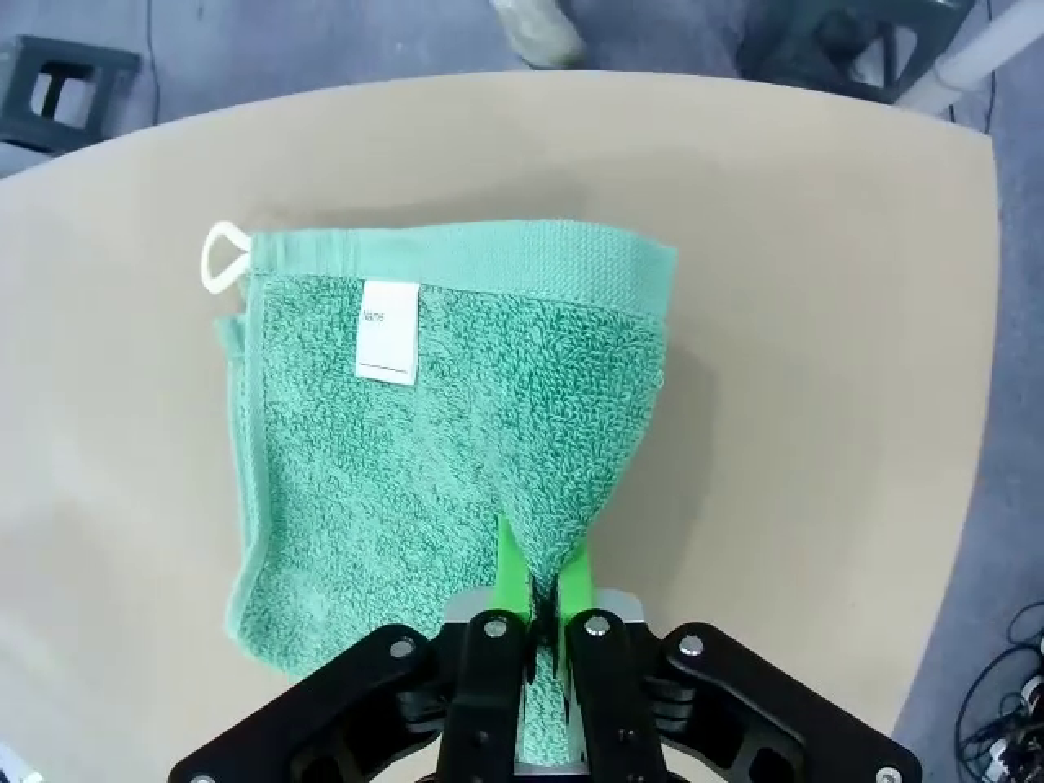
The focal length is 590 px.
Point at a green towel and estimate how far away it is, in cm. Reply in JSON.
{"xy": [379, 485], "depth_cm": 19.6}
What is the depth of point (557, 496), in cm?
12.6
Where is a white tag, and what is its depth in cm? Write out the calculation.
Pixel: (385, 341)
Opposite edges: (384, 381), (391, 283)
Apparent size = √((391 - 384)² + (381 - 283)²) = 98 px
Physical size ≈ 3.1 cm
Distance = focal length × physical size / apparent size = 590 × 3.1 / 98 = 18.7 cm
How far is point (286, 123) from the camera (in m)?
0.216
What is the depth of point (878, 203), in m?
0.171
